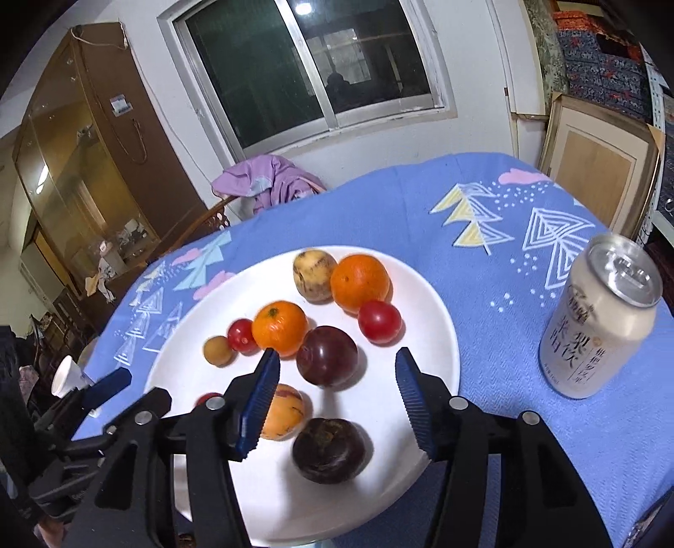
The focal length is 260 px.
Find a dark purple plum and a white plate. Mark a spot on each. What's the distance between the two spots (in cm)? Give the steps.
Dark purple plum: pixel (327, 356), depth ≈ 14.6 cm
White plate: pixel (429, 295), depth ≈ 17.2 cm
Gap in the image plane ≈ 7.8 cm
Depth gap = 17.2 − 14.6 = 2.6 cm
Total distance = √(gap in the image plane² + depth gap²) = √(7.8² + 2.6²) = 8.2 cm
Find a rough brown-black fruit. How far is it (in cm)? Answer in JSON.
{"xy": [329, 449], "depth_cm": 11.5}
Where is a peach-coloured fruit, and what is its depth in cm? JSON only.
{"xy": [283, 412], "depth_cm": 14.0}
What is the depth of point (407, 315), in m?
0.187
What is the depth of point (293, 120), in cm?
111.3
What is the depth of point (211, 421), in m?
0.064
